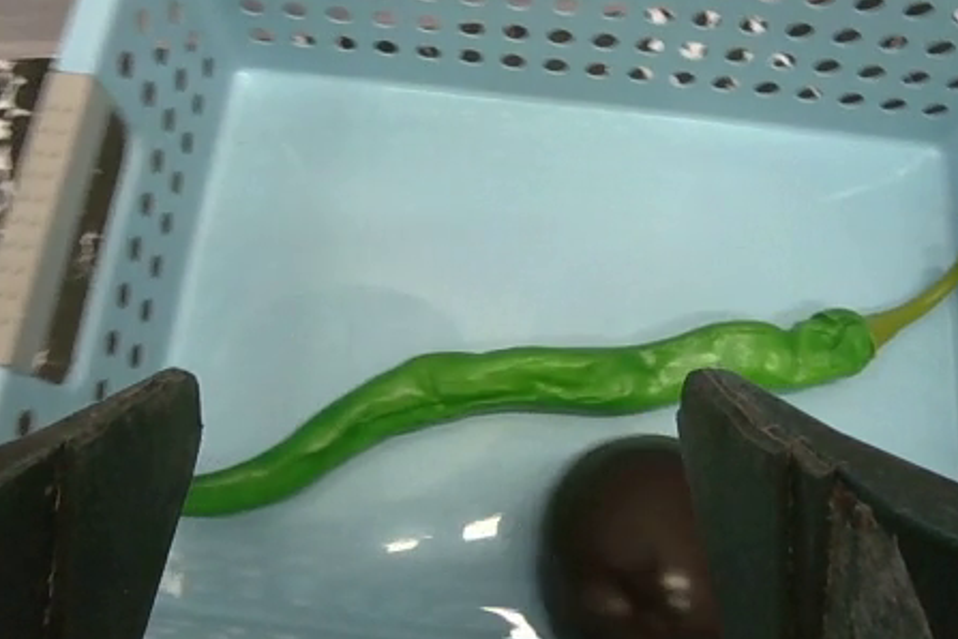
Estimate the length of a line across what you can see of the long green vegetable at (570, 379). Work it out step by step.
Physical span ≈ 22.2 cm
Opposite edges: (273, 446), (941, 298)
Span in pixels = √((941 - 273)² + (446 - 298)²) = 684 px
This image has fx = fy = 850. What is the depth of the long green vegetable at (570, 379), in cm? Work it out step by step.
Depth = focal length · physical span / span in pixels = 850 · 22.2 / 684 = 27.6 cm
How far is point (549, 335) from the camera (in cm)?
28.4
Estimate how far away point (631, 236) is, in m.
0.295
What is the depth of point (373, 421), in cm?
25.9
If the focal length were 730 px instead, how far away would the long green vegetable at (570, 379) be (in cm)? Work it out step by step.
Depth = focal length · physical span / span in pixels = 730 · 22.2 / 684 = 23.7 cm
